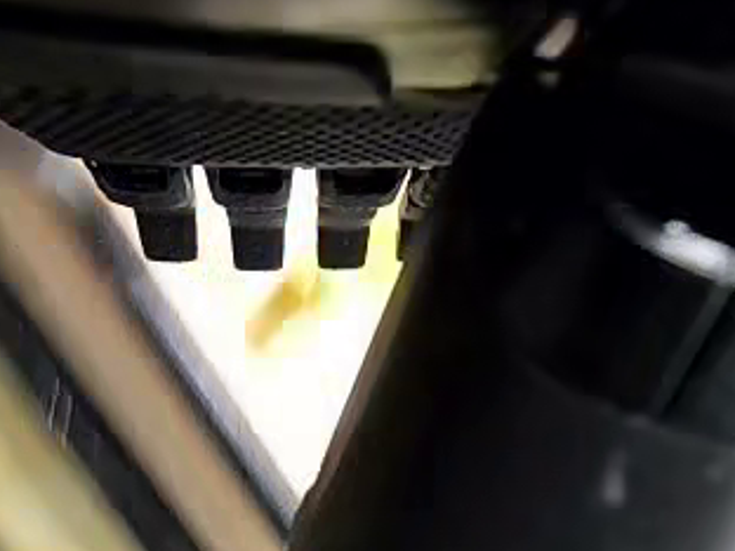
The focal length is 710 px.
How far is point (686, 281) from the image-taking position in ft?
0.16

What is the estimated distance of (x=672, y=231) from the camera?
51mm

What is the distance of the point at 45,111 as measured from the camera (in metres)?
0.08

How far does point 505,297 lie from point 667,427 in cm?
1.5

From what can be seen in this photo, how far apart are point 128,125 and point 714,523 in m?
0.07

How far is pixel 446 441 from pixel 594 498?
0.01 meters

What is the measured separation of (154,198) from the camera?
13.6 centimetres

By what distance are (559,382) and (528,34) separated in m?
0.03

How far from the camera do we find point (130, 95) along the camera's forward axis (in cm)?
7.1

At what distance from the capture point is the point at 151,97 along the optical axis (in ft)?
0.23

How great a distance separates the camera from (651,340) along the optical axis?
2.01 inches

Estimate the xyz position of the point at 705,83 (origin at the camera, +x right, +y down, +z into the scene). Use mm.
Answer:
(24, -13, 54)

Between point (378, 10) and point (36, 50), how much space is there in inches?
1.16

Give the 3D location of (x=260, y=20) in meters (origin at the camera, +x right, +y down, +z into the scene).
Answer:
(-0.008, -0.020, 0.057)

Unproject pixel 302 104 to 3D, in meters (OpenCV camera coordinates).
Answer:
(-0.006, -0.016, 0.072)

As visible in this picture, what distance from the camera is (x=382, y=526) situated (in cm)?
6.1

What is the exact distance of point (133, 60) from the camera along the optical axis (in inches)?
2.48
